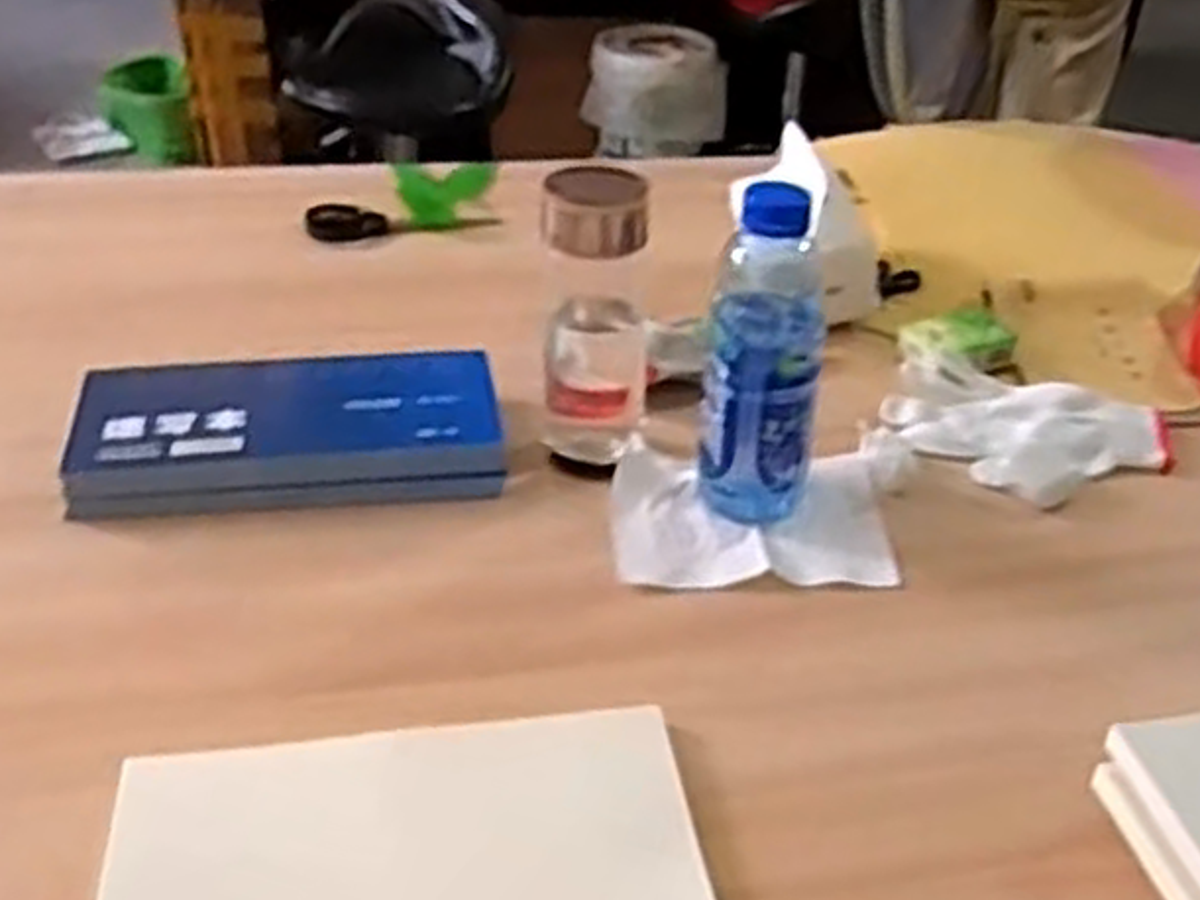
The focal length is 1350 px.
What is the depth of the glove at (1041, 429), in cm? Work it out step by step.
Endpoints: (895, 379), (1168, 466)
True size ≈ 20.1 cm
Size in pixels = √((1168 − 895)² + (466 − 379)²) = 287 px
Depth = focal length × true size / size in pixels = 1350 × 20.1 / 287 = 94.5 cm
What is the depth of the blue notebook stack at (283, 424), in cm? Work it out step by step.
Endpoints: (62, 449), (502, 424)
True size ≈ 28.3 cm
Size in pixels = √((502 − 62)² + (449 − 424)²) = 441 px
Depth = focal length × true size / size in pixels = 1350 × 28.3 / 441 = 86.6 cm
